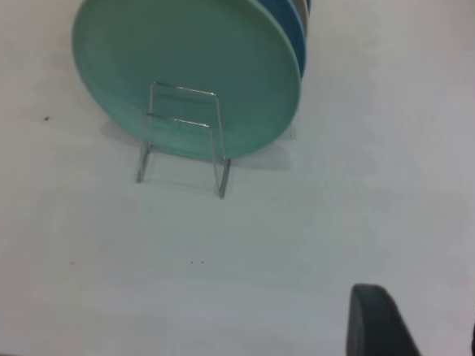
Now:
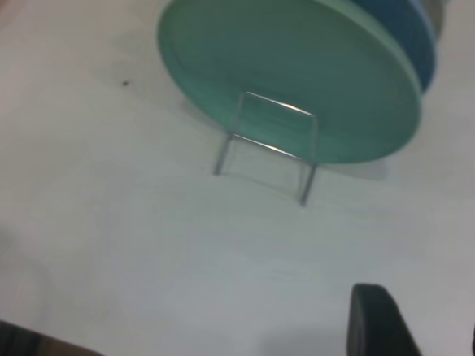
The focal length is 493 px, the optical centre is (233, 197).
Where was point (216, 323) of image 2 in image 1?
[153, 309]
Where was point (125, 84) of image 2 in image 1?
[46, 119]
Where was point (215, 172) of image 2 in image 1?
[138, 180]
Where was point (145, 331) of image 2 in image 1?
[82, 328]
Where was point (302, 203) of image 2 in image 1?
[221, 195]
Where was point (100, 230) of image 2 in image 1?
[28, 242]
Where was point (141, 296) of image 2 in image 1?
[74, 296]
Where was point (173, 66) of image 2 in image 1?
[88, 79]
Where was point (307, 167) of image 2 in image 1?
[222, 166]
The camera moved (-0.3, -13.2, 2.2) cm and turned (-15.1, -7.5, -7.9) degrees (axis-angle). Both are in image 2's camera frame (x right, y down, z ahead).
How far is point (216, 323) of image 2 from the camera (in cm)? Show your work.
Same point in image 1: (153, 309)
Lens distortion: small
With the camera's turn undone = (153, 309) rotated by (15.1, 7.5, 7.9) degrees = (214, 170)
Shift in y = 170 - 323 = -153 px
Pixels from centre = 170 - 197 = -27 px
Depth = (focal length * move down - pixels from centre * move ahead) / shift = (493 * (-13.2) - (-27) * 2.2) / (-153) = (-6507.6 - (-59.4)) / (-153) = -6448.2 / (-153) = 42.1 cm
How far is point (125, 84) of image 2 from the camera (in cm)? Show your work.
Same point in image 1: (46, 119)
Lens distortion: small
With the camera's turn undone = (46, 119) rotated by (15.1, 7.5, 7.9) degrees = (126, -40)
Shift in y = -40 - 84 = -124 px
Pixels from centre = -40 - 197 = -237 px
Depth = (focal length * move down - pixels from centre * move ahead) / shift = (493 * (-13.2) - (-237) * 2.2) / (-124) = (-6507.6 - (-521.4)) / (-124) = -5986.2 / (-124) = 48.3 cm
